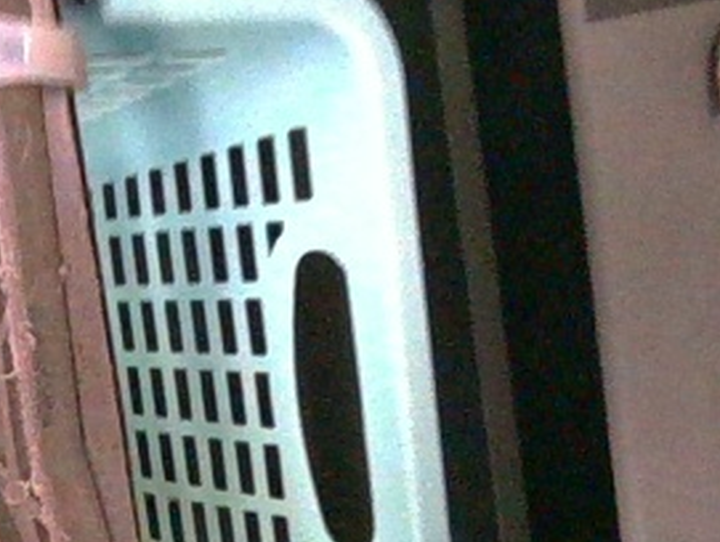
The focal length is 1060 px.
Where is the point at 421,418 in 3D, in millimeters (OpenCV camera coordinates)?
(20, 50, 361)

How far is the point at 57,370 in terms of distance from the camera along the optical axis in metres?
0.14

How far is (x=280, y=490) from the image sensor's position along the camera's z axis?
391 mm

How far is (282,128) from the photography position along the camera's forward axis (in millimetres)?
365

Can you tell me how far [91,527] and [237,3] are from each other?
0.641 feet

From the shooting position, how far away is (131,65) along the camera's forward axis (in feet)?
1.07

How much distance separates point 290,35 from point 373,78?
30mm

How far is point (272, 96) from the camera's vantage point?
1.190 feet

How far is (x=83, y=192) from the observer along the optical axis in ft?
0.48

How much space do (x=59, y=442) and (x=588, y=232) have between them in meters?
0.52

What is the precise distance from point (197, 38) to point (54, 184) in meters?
0.18

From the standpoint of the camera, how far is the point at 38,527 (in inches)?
5.50

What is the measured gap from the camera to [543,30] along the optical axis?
0.62 meters

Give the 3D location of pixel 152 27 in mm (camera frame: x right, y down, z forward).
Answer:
(-57, -66, 288)

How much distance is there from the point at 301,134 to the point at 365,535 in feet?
0.49

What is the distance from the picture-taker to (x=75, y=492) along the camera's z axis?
14.1cm

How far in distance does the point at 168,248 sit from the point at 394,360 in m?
0.11

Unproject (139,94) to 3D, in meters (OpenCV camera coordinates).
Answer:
(-0.079, -0.063, 0.377)
